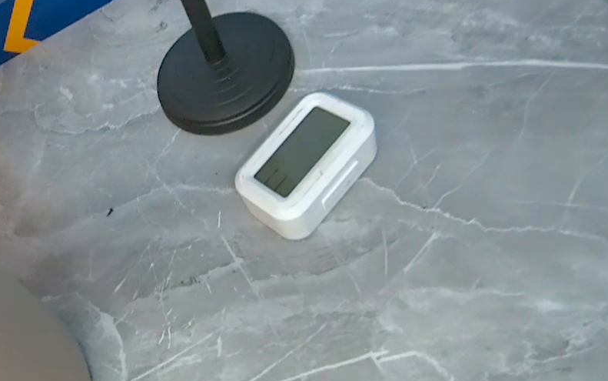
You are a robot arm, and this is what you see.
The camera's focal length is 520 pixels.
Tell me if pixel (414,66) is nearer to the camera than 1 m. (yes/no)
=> Yes
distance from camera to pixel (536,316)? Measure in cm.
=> Roughly 32.4 cm from the viewpoint.
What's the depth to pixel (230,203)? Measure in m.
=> I'd estimate 0.380 m.
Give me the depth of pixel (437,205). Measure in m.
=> Depth: 0.359 m.
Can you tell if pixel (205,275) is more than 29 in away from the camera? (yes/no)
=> No
